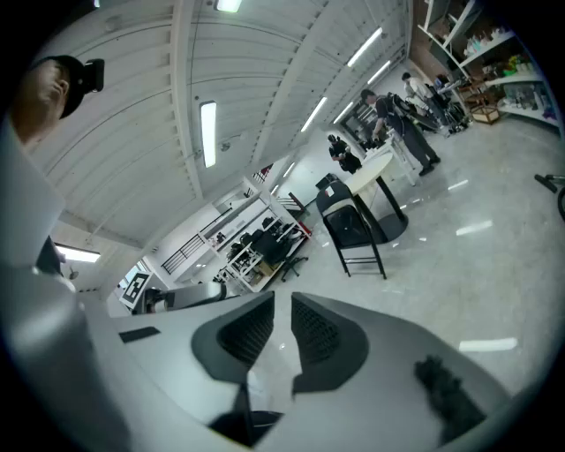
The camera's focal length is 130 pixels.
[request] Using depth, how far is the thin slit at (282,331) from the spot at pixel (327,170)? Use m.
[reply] 5.70
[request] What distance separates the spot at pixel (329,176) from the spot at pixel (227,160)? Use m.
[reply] 4.13
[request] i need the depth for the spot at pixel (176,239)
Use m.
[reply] 7.01
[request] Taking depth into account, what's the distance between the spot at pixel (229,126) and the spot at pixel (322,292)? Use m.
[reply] 3.14
